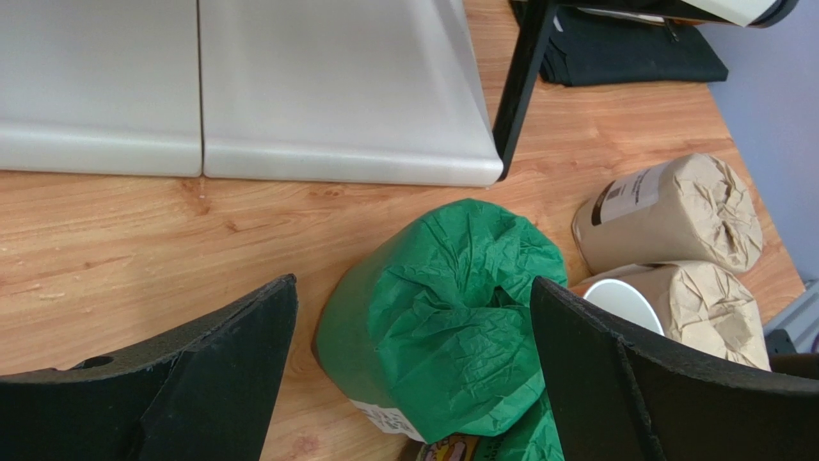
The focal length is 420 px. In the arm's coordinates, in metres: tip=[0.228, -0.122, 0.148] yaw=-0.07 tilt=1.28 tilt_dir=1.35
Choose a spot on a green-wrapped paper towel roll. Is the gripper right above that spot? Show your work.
Green-wrapped paper towel roll: pixel (427, 353)
Where the gripper would land: (376, 304)
Gap right in the picture: about 0.018 m
Gap up in the picture: about -0.020 m
Picture right, in the arm's axes = (cos(yaw), sin(yaw)) = (cos(-0.07), sin(-0.07)) = (0.998, -0.070)
Picture up, in the arm's axes = (-sin(yaw), cos(yaw)) = (0.070, 0.998)
Move = gap right * picture right + gap up * picture up = 0.018 * (0.998, -0.070) + (-0.020) * (0.070, 0.998) = (0.017, -0.021) m
Target = tip + move = (0.228, -0.122) + (0.017, -0.021) = (0.245, -0.143) m
Length of the move = sqrt(0.017^2 + (-0.021)^2) = 0.027 m
Lined up (within 0.02 m)? 0.027 >= 0.02, so no
